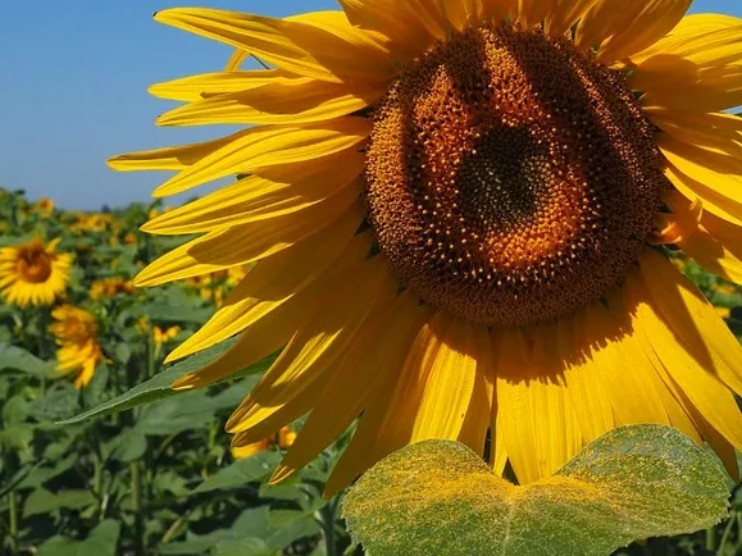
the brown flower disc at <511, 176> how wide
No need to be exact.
I'd estimate 12 centimetres.
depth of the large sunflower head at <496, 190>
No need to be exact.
Its depth is about 60 centimetres.
